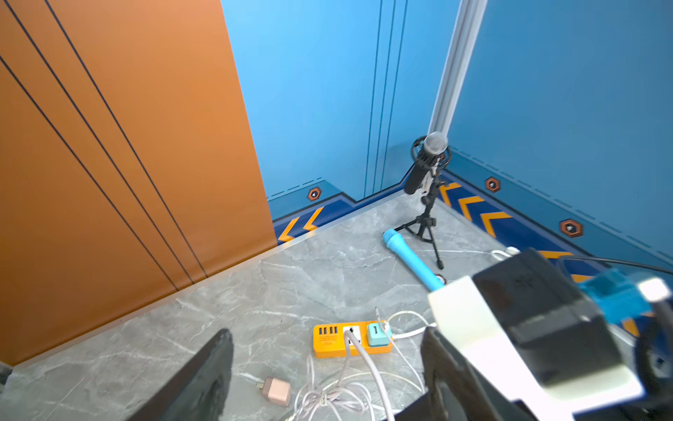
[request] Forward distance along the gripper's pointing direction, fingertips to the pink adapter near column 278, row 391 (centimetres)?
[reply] about 16.6 centimetres
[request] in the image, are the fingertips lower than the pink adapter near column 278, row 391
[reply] no
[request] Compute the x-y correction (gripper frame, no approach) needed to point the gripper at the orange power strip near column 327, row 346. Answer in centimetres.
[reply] left: 0.3 centimetres, then down: 35.2 centimetres
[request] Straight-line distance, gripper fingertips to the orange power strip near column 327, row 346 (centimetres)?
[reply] about 42.4 centimetres
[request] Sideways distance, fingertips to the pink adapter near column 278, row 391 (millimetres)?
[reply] left: 88 millimetres
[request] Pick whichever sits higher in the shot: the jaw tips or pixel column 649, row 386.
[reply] the jaw tips
